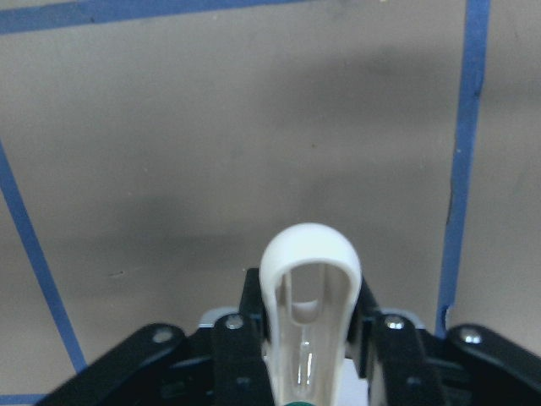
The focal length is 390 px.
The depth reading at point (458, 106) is 0.187 m.
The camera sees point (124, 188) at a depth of 0.211 m.
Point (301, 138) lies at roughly 0.196 m from the camera.
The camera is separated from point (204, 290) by 0.232 m.
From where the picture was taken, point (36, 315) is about 0.245 m away.
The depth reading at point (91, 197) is 0.214 m.
